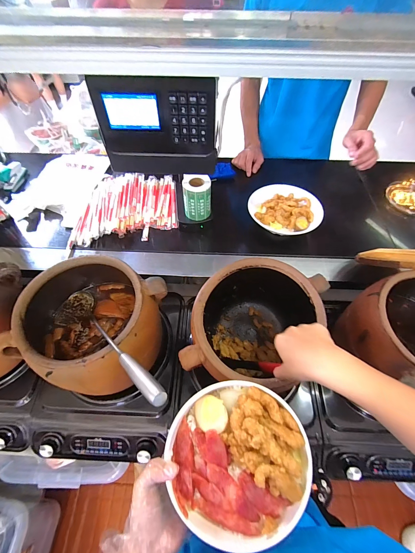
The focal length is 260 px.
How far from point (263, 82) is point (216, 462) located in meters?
1.151

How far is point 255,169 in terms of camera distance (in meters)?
0.930

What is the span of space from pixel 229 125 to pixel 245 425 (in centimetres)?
106.5

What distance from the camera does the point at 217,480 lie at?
0.283 m

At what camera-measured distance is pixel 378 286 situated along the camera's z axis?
1.698 feet

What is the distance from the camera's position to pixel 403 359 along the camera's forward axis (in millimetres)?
430

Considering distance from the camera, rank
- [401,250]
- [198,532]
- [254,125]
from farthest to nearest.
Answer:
[254,125], [401,250], [198,532]

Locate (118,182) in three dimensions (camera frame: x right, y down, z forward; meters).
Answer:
(-0.297, -0.314, 0.855)

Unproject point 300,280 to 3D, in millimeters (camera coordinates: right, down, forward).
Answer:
(176, 7, 484)

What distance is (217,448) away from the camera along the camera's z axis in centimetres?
29.2

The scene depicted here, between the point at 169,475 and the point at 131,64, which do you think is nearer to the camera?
the point at 169,475

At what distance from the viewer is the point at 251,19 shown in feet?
1.444

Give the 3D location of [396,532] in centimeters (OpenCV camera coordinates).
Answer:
(73.5, 99.8, 99.7)

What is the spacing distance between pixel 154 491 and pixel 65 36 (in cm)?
67.9

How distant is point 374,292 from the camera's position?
512 mm

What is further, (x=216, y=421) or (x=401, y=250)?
(x=401, y=250)

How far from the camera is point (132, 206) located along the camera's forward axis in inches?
31.59

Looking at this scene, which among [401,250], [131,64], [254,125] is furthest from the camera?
[254,125]

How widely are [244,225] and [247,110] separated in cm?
43.8

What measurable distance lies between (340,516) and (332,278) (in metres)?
1.046

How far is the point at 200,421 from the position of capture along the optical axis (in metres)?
0.312

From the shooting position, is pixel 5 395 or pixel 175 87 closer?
pixel 175 87

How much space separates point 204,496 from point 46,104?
1453 mm
